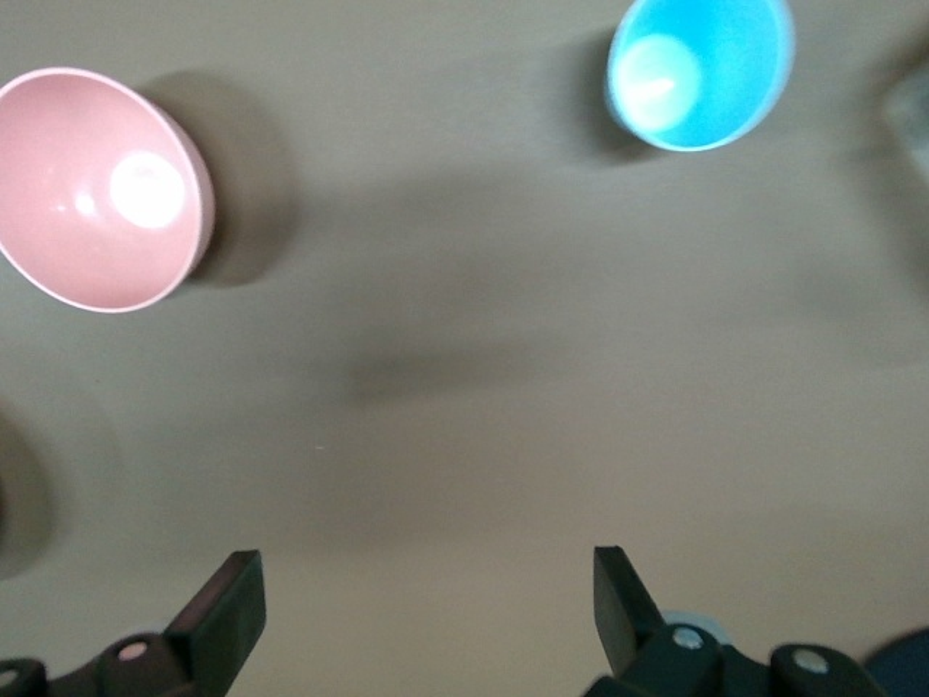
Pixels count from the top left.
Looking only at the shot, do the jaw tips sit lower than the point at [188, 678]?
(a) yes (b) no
b
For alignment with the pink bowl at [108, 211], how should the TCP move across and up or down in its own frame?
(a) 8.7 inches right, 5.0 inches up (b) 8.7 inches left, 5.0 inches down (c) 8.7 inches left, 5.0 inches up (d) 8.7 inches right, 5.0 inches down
c
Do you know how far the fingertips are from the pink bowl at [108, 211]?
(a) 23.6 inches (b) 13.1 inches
b
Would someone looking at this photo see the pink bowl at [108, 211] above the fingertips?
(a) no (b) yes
b
